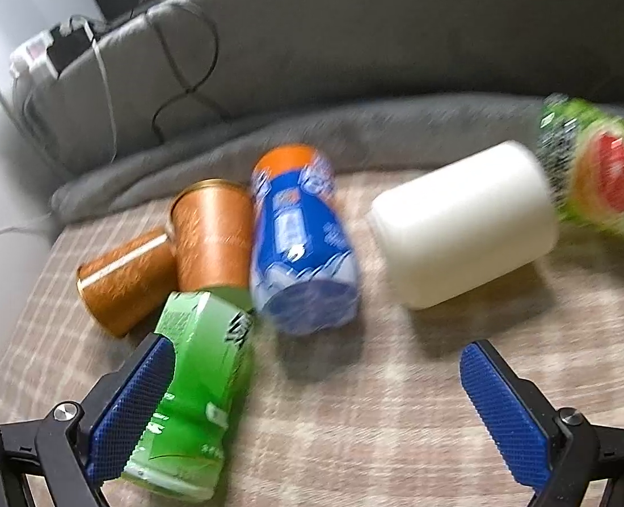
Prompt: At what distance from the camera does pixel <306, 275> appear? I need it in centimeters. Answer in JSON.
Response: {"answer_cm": 17.5}

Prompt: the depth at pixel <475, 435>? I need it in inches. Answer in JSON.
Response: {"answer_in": 5.9}

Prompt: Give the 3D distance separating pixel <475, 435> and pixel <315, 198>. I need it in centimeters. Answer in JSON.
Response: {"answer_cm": 16.7}

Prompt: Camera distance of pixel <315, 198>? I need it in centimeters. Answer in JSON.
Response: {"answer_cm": 21.5}

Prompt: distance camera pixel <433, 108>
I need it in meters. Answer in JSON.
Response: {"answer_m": 0.249}

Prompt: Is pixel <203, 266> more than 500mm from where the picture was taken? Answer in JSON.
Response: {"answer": false}

